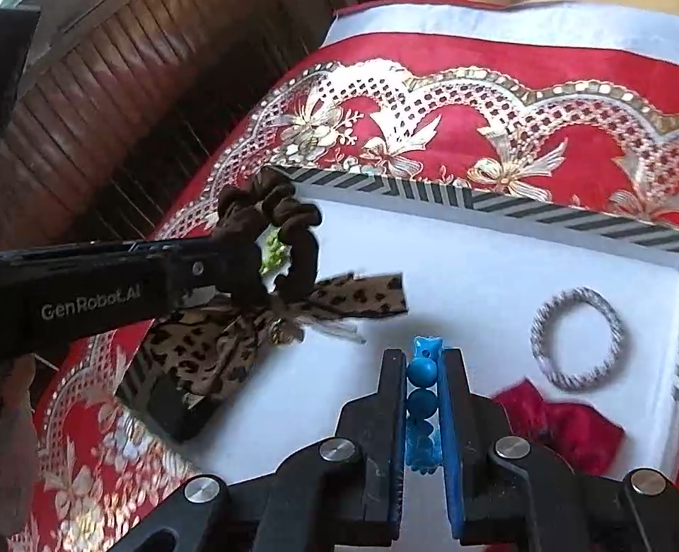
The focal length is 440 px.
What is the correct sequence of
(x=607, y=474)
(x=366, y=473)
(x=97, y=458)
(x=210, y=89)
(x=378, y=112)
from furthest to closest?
1. (x=210, y=89)
2. (x=378, y=112)
3. (x=97, y=458)
4. (x=607, y=474)
5. (x=366, y=473)

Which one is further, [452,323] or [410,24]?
[410,24]

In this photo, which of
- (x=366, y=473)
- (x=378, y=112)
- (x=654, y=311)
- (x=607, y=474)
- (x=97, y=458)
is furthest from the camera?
(x=378, y=112)

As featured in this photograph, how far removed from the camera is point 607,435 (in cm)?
17.3

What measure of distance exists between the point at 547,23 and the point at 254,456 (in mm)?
415

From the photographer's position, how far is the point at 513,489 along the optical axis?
0.226ft

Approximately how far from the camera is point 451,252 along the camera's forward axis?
28.6 centimetres

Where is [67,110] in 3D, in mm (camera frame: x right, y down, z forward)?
(-337, -188, 425)

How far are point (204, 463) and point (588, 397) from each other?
9.60 inches

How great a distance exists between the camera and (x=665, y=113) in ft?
0.779

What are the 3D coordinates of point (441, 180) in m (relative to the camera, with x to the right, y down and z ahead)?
(0.079, -0.075, 0.330)

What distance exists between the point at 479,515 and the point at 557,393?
0.572 feet

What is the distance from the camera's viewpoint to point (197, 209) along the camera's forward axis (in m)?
0.432

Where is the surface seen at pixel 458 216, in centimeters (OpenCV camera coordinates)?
(8.1, -4.1, 28.9)

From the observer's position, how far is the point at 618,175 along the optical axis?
0.259m

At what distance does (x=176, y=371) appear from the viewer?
0.191 metres

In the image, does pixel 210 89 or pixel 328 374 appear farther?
pixel 210 89

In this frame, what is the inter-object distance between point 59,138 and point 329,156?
1.118ft

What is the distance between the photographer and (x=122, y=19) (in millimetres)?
429

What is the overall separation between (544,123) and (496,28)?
12.2cm

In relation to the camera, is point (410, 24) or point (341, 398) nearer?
point (341, 398)

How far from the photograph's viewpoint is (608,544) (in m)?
0.057

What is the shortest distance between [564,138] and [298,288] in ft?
0.737
